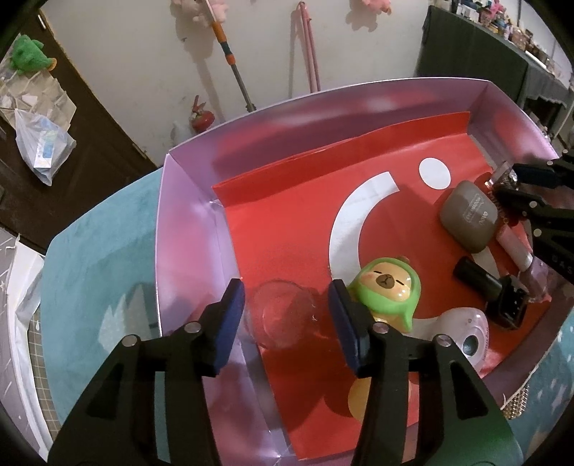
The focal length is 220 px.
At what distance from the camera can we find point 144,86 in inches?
29.23

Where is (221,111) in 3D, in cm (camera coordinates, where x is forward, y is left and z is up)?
(103.6, 33.8, 63.2)

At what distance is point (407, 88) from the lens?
0.411ft

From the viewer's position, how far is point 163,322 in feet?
0.26

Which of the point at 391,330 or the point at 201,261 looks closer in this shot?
the point at 391,330

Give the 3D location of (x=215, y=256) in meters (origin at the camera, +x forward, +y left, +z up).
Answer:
(0.151, 0.049, -0.019)

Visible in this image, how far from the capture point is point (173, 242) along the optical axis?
0.11m

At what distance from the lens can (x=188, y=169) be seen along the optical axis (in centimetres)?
14.4

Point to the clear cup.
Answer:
[283,314]

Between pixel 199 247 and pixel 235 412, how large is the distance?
0.341ft

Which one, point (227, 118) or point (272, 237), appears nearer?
point (272, 237)

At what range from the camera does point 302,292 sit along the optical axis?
14.1 cm

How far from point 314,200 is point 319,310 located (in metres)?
0.08

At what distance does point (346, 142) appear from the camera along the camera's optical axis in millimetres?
150

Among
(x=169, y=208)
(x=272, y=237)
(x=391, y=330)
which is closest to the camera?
(x=391, y=330)

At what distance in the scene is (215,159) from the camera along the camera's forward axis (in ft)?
0.48

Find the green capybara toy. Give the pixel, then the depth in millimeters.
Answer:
(386, 290), 101 millimeters

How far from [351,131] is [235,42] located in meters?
0.98

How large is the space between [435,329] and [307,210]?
4.79 inches
